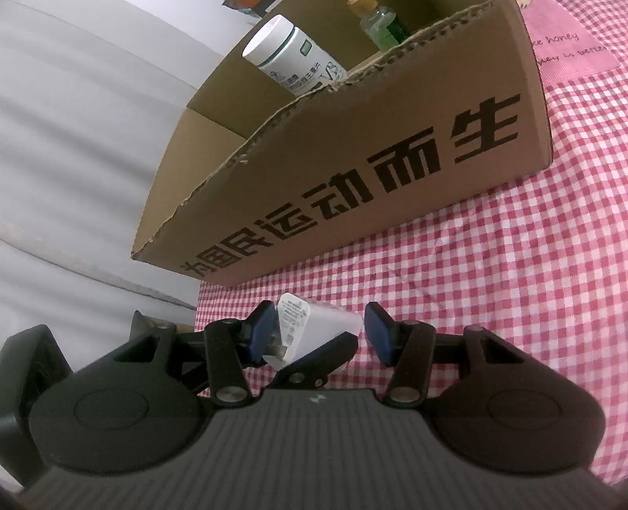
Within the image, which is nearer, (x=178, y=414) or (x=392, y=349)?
(x=178, y=414)

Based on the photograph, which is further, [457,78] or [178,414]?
[457,78]

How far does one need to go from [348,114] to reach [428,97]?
1.14 inches

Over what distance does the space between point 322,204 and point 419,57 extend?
9.3cm

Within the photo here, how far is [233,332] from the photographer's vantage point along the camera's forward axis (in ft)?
0.322

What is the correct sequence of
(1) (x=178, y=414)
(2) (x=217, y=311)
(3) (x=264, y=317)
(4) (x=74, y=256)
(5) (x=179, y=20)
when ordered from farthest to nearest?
(5) (x=179, y=20)
(4) (x=74, y=256)
(2) (x=217, y=311)
(3) (x=264, y=317)
(1) (x=178, y=414)

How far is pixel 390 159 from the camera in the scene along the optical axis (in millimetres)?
120

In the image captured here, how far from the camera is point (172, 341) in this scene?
77mm

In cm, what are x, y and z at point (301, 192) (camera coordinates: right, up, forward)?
(-0.8, 2.4, 14.0)

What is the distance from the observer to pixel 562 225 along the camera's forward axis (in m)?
0.106

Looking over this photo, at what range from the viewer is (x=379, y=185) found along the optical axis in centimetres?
13.8

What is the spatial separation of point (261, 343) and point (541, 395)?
0.098 metres

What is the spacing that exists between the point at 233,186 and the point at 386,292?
10.6 cm

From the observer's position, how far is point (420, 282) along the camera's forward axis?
15.7 centimetres

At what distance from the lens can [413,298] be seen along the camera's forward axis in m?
0.156

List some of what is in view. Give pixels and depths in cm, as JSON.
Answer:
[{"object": "charger", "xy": [314, 329], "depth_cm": 13.2}, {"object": "cardboard box", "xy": [392, 156], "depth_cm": 11.8}]

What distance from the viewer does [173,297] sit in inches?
42.41

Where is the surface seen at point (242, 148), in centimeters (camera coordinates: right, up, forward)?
(-3.1, 3.7, 11.1)
